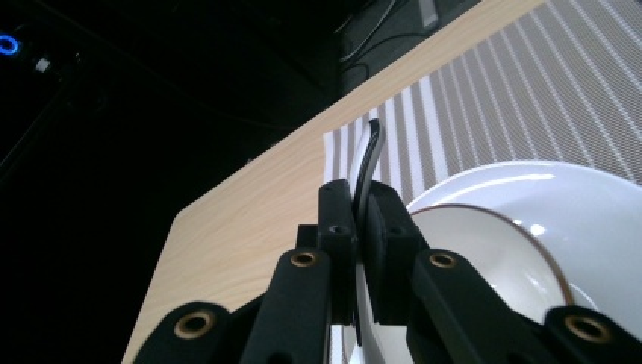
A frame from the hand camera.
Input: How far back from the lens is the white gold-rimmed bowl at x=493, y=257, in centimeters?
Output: 16.5 centimeters
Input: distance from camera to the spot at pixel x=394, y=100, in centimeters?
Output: 37.2 centimeters
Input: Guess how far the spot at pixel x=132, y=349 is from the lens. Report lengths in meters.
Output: 0.593 meters
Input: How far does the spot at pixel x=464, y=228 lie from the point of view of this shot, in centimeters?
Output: 17.9 centimeters
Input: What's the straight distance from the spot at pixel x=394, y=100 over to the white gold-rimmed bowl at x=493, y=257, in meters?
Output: 0.244 meters
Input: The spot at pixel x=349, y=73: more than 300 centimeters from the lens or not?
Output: no
